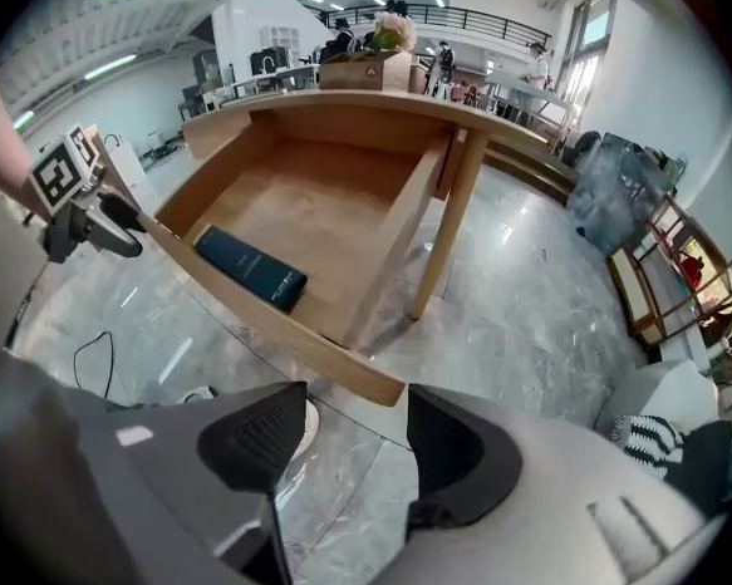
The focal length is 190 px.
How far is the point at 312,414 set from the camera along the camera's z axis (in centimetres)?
32.8

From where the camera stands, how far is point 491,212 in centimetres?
84.8

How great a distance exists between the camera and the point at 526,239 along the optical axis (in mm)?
760

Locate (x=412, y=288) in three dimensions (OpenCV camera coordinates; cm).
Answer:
(13.7, -1.3, 55.0)

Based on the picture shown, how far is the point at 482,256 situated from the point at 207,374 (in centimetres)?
94.8

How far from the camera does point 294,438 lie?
0.254 feet

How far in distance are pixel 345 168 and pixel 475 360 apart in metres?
0.513

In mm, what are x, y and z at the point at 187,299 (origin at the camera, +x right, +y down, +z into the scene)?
(-574, 23, 468)

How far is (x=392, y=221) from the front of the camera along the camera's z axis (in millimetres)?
140

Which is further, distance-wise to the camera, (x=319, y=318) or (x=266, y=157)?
(x=266, y=157)

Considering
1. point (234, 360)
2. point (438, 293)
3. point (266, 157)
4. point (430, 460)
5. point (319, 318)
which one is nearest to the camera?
point (430, 460)

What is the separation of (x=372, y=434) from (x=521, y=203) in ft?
4.841

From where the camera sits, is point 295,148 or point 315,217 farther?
point 295,148

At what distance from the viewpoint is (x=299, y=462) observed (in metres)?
0.296

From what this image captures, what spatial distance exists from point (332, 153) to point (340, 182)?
0.081 m

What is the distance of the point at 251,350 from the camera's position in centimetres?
41.4

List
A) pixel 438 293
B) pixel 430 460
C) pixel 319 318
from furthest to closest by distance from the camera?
pixel 438 293 > pixel 319 318 > pixel 430 460

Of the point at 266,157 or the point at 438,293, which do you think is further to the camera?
the point at 438,293

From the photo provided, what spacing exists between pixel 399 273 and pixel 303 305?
43.7 centimetres

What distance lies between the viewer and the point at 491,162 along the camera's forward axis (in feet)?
4.387

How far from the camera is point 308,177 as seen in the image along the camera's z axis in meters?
0.246

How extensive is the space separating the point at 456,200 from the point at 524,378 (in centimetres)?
50.6

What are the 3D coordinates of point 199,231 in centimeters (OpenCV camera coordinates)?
(-25.6, -9.4, 22.3)
